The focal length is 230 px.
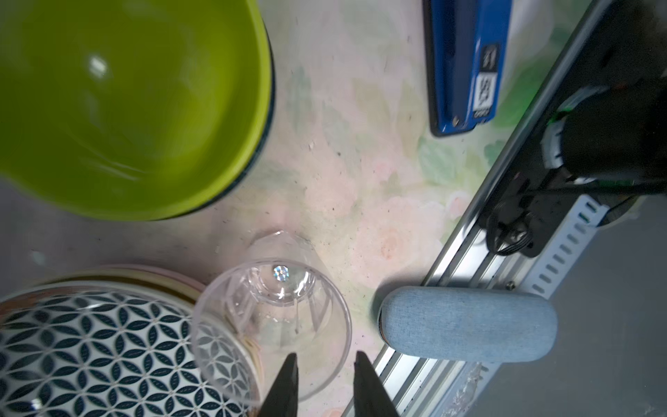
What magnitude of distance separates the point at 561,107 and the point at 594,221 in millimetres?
120

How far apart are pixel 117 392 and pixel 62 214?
14.4 cm

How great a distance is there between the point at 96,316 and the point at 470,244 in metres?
0.319

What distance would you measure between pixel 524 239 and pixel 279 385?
0.788 ft

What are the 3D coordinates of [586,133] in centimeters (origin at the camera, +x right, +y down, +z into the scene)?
(19.2, -6.5, 17.3)

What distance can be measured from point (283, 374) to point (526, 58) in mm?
279

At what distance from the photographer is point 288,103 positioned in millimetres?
184

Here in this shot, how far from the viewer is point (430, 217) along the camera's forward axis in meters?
0.216

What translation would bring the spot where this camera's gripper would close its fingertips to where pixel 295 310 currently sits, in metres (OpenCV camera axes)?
(-0.027, 0.020, 0.121)

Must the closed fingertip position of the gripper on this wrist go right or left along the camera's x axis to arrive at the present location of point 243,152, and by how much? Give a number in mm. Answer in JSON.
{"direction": "left", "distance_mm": 34}

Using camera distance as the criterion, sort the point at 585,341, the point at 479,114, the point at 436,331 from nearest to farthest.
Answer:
the point at 479,114 < the point at 436,331 < the point at 585,341

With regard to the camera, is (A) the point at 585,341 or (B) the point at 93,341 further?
(A) the point at 585,341

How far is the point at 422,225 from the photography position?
0.713 feet

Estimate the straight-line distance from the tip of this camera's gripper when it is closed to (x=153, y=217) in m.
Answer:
0.091

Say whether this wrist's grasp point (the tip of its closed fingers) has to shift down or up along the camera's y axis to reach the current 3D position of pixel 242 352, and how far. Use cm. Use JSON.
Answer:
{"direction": "down", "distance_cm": 3.3}

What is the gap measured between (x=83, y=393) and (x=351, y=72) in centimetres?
32.7

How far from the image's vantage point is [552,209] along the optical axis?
0.699ft

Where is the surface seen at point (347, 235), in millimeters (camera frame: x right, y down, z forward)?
(21, 7, 211)

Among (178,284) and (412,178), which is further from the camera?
(412,178)

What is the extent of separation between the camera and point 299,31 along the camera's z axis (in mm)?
174

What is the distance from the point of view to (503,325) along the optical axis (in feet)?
0.684

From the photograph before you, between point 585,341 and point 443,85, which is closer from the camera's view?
point 443,85

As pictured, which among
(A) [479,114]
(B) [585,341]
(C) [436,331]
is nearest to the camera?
(A) [479,114]

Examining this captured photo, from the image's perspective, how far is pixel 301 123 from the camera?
0.188m

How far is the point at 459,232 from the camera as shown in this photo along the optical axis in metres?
0.223

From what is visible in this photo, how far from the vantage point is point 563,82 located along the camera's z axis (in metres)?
0.199

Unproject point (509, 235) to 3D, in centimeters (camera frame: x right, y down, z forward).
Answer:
(17.0, 0.6, 21.5)
